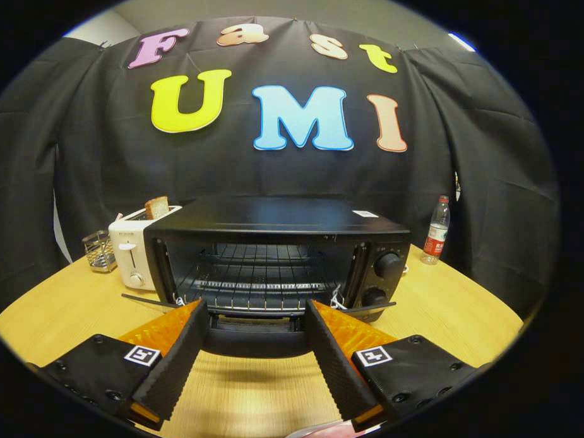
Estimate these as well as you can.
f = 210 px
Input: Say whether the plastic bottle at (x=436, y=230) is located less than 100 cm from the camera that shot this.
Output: Yes.
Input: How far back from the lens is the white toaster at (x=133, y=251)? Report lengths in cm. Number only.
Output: 29
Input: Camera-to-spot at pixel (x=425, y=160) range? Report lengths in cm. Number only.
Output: 75
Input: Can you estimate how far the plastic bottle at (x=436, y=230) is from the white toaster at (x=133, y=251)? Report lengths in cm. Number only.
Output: 72
